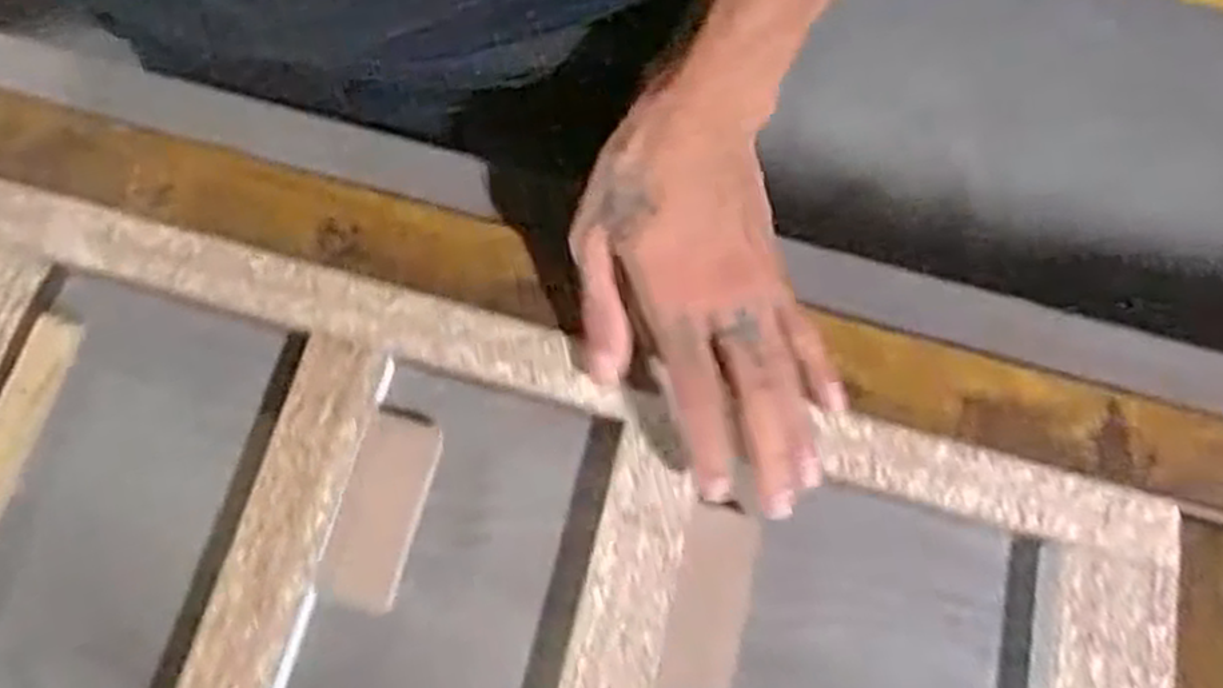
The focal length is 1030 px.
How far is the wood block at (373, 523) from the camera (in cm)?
44.2
